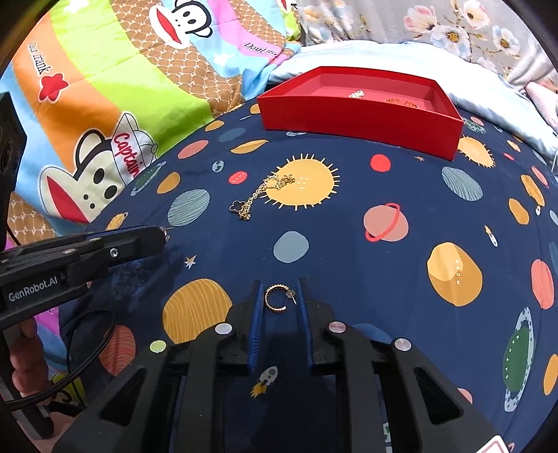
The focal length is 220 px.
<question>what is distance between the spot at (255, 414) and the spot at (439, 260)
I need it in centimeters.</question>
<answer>14.7 centimeters</answer>
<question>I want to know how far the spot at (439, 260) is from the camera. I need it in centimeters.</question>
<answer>11.6 centimeters</answer>
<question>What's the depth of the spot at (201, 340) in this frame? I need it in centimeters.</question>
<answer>6.8 centimeters</answer>
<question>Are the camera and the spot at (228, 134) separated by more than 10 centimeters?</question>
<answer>Yes</answer>
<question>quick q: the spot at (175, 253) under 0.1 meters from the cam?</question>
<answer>No</answer>
